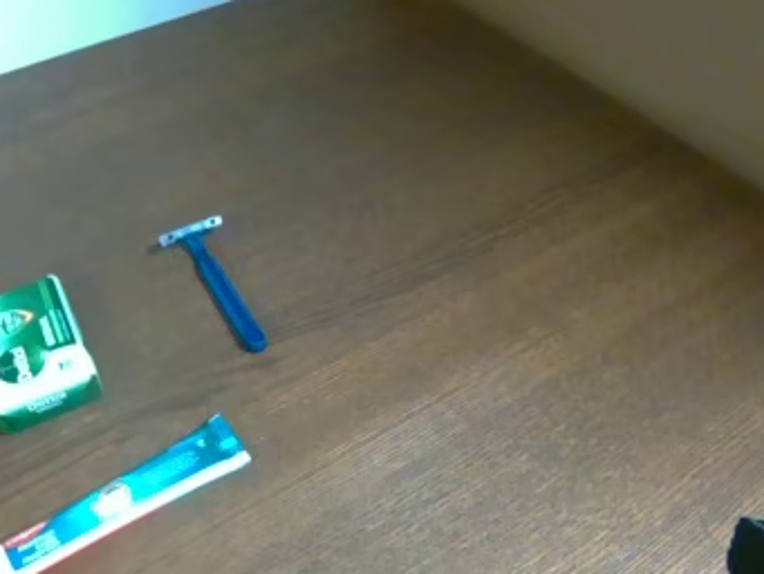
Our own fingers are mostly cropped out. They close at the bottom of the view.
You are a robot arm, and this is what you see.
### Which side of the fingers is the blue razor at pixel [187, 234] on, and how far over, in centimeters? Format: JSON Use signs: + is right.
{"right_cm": -11.0}

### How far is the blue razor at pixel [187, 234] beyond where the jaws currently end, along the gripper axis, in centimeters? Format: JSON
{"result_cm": 40.1}

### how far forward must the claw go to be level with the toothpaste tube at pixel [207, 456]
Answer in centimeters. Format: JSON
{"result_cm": 24.2}

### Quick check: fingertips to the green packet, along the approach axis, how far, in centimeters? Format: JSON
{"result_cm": 27.7}

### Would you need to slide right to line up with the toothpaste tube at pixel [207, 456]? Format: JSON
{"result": false}

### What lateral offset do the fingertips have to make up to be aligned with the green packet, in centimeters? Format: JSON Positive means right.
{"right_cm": -17.0}

